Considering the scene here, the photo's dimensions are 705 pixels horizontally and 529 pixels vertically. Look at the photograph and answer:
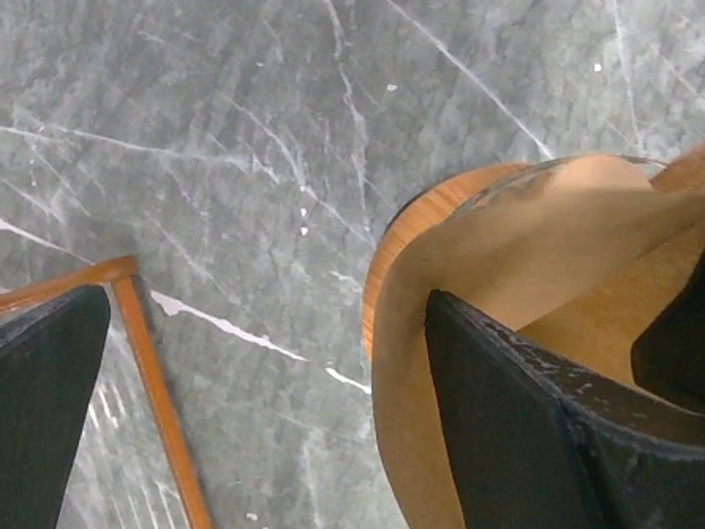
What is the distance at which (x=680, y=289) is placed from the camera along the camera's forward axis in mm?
163

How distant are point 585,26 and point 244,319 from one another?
0.809 ft

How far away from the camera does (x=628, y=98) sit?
33.6cm

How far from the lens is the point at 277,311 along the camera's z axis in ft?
1.176

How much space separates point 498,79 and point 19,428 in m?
0.298

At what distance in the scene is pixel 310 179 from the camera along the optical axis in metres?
0.349

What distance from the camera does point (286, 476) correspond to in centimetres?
36.9

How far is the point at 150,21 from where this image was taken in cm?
34.2

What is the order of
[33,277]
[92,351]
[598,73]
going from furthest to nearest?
1. [33,277]
2. [598,73]
3. [92,351]

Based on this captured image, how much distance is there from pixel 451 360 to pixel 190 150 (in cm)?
25.7

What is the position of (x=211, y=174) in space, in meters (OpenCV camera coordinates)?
(-0.082, -0.052, 0.351)

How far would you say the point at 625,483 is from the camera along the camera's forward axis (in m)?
0.073

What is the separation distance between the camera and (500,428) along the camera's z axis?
11.0 centimetres

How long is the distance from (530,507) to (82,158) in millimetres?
331

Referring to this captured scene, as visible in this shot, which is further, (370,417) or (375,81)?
(370,417)

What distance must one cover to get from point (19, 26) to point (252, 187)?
0.569 ft

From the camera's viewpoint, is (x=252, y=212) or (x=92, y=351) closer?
(x=92, y=351)

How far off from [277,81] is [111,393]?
212 mm

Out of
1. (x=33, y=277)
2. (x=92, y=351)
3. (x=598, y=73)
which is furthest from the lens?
(x=33, y=277)

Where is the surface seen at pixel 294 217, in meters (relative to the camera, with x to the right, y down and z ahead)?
(-0.033, -0.027, 0.352)

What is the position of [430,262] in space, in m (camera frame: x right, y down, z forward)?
(0.018, -0.001, 0.152)

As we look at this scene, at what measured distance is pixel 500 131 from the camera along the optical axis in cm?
34.1

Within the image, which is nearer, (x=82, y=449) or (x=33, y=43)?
(x=33, y=43)
